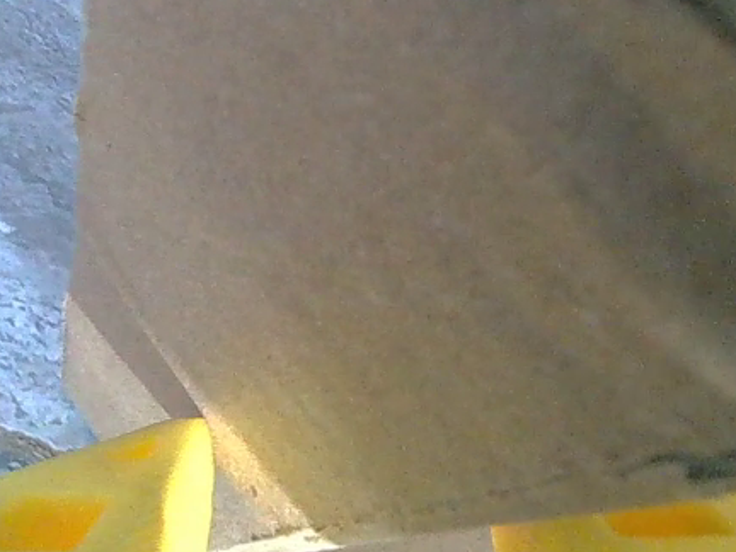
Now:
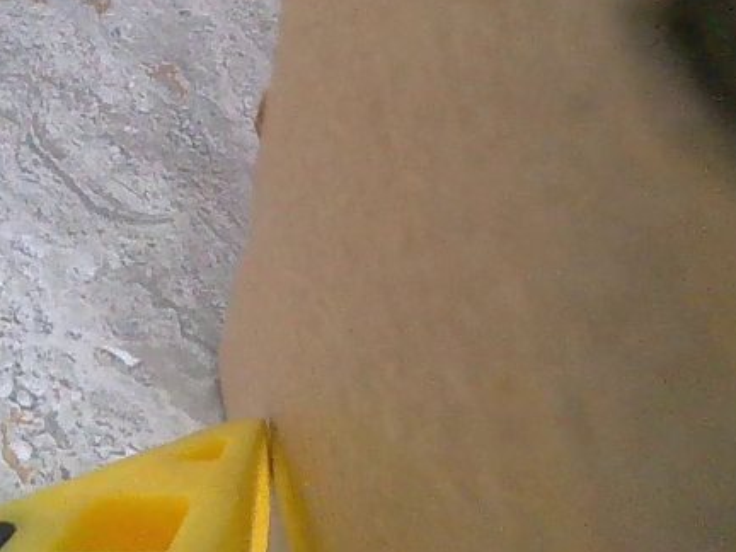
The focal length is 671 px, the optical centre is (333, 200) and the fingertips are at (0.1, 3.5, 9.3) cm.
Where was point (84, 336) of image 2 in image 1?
out of view
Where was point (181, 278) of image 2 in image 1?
[47, 157]
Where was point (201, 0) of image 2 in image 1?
out of view
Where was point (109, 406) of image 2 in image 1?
out of view
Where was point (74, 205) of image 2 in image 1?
out of view
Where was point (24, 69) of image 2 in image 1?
out of view
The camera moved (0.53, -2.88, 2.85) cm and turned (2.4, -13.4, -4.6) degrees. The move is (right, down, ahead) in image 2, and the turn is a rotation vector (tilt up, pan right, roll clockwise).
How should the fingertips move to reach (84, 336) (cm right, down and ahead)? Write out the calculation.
Same point in image 1: out of view, so can't triangulate
Estimated depth: about 16.2 cm
Right of the camera = (x - centre x) * depth / focal length = (84 - 333) * 16.2 / 671 = -6.0 cm
Down from the camera = (y - centre y) * depth / focal length = (336 - 200) * 16.2 / 671 = 3.3 cm
From the fingertips = (right, down, depth) - fingertips = (-6.0, 3.3, 16.2) - (0.1, 3.5, 9.3) = (-6.1, -0.2, 6.9) cm
Would closing now pinch that exact spot? no
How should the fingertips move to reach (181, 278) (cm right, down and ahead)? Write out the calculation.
Same point in image 1: (47, 157)
Lens distortion: small
Without the rotation = (47, 157) rotated by (-2.4, 13.4, 4.6) degrees = (222, 172)
Shift in y = 172 - 278 = -106 px
Pixels from centre = 172 - 200 = -28 px
Depth = (focal length * move down - pixels from centre * move ahead) / shift = (671 * (-2.88) - (-28) * 2.85) / (-106) = (-1932.48 - (-79.8)) / (-106) = -1852.68 / (-106) = 17.5 cm
Right of the camera = (x - centre x) * depth / focal length = (181 - 333) * 17.5 / 671 = -4.0 cm
Down from the camera = (y - centre y) * depth / focal length = (278 - 200) * 17.5 / 671 = 2.0 cm
From the fingertips = (right, down, depth) - fingertips = (-4.0, 2.0, 17.5) - (0.1, 3.5, 9.3) = (-4.1, -1.5, 8.2) cm
Would closing now pinch that exact spot? no
